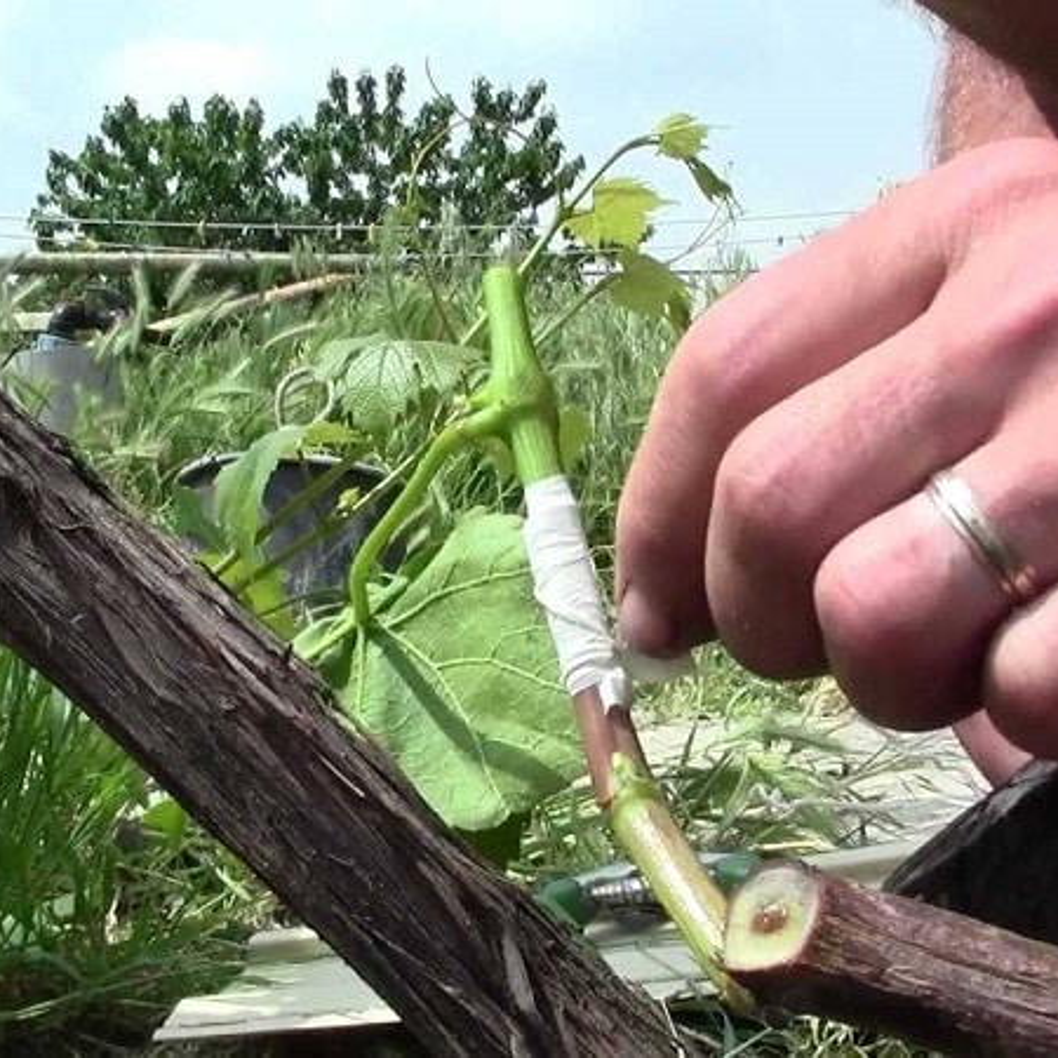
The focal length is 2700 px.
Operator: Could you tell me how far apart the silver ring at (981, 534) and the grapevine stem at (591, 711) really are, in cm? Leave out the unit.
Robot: 8
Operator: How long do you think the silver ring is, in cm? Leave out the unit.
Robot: 2
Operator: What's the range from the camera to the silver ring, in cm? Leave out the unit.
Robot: 35
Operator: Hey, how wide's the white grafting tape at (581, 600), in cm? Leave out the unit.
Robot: 1
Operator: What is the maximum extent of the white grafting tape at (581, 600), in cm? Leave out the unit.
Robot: 4
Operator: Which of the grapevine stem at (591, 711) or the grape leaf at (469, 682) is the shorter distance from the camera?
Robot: grapevine stem
